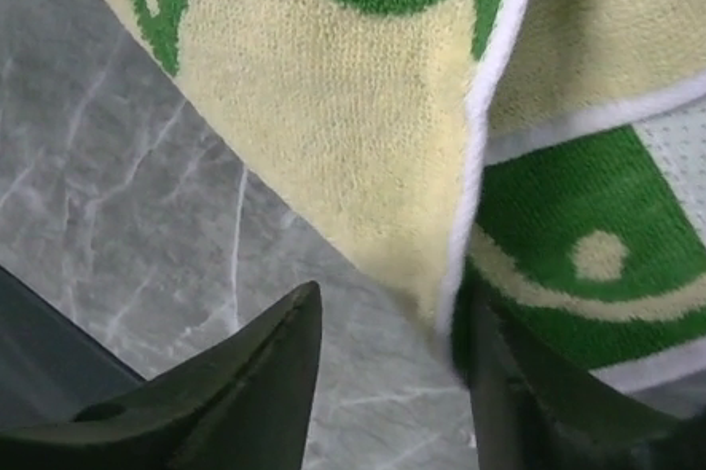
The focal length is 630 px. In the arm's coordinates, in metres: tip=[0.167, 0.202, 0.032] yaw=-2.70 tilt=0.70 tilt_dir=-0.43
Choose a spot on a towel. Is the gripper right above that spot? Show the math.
Towel: pixel (467, 48)
Spot straight below the gripper: (391, 299)
Gap right in the picture ≈ 0.022 m
Gap up in the picture ≈ 0.059 m
Picture right, in the arm's axes = (cos(yaw), sin(yaw)) = (cos(-2.70), sin(-2.70)) = (-0.904, -0.427)
Picture up, in the arm's axes = (-sin(yaw), cos(yaw)) = (0.427, -0.904)
Move = gap right × picture right + gap up × picture up = 0.022 × (-0.904, -0.427) + 0.059 × (0.427, -0.904) = (0.005, -0.063) m
Goal = tip + move = (0.167, 0.202) + (0.005, -0.063) = (0.172, 0.139) m
Length of the move = √(0.005² + (-0.063)²) = 0.063 m
Lined up (within 0.02 m)? 0.063 ≥ 0.02, so no
